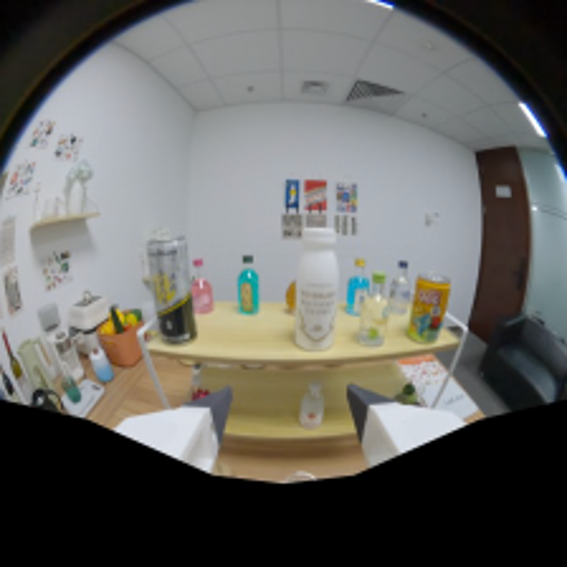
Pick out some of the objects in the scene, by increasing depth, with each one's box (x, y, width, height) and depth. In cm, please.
- black beverage can: [147, 235, 50, 109]; 23.9 cm
- yellow beverage can: [408, 273, 43, 69]; 24.4 cm
- white bottle: [296, 228, 43, 124]; 24.6 cm
- clear glass bottle: [359, 271, 31, 76]; 26.0 cm
- clear glass bottle: [299, 382, 25, 46]; 30.7 cm
- clear glass bottle: [390, 261, 20, 53]; 35.9 cm
- clear glass bottle: [347, 258, 23, 58]; 36.1 cm
- blue glass bottle: [238, 256, 23, 58]; 37.2 cm
- pink glass bottle: [192, 258, 21, 56]; 37.4 cm
- orange basket: [96, 321, 46, 46]; 62.5 cm

